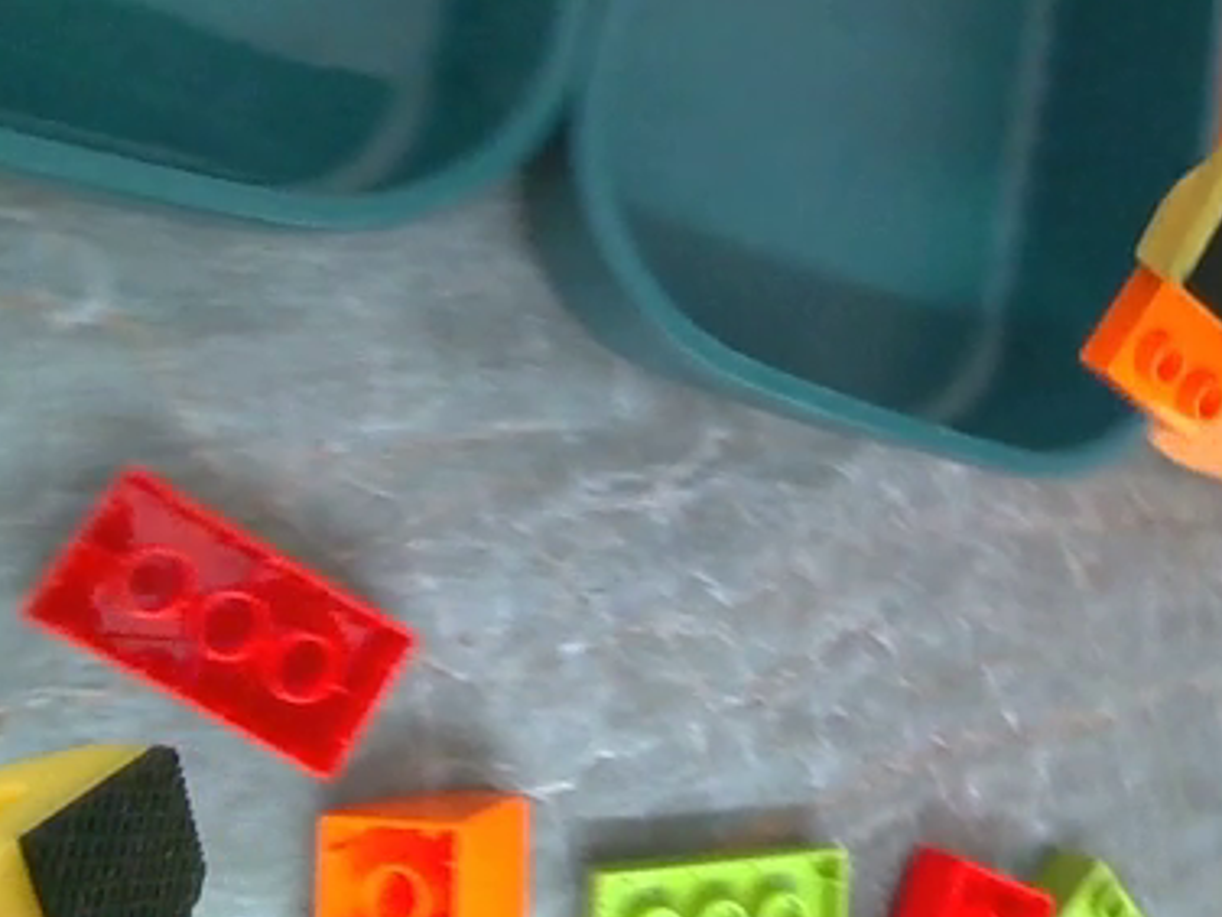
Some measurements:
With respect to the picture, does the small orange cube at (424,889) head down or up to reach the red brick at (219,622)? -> Up
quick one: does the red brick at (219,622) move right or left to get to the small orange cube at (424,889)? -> Right
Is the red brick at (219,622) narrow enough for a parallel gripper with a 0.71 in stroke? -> No
